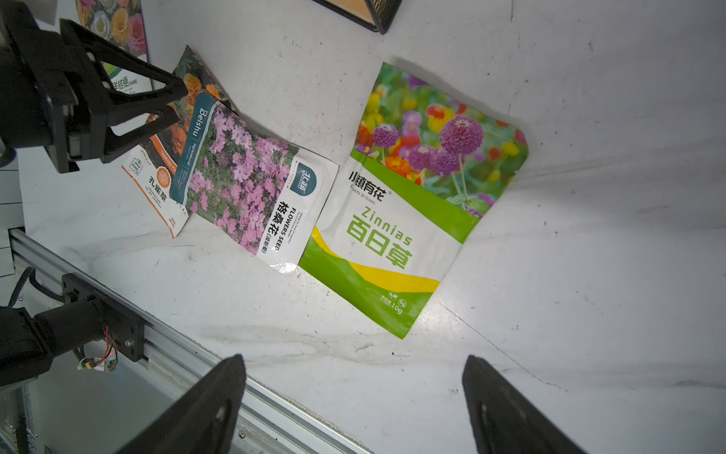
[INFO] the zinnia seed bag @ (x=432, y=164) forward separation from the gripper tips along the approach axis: 128 millimeters
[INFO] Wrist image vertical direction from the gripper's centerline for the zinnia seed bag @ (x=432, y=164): Up
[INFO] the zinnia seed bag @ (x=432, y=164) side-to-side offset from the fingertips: Right 56 millimeters
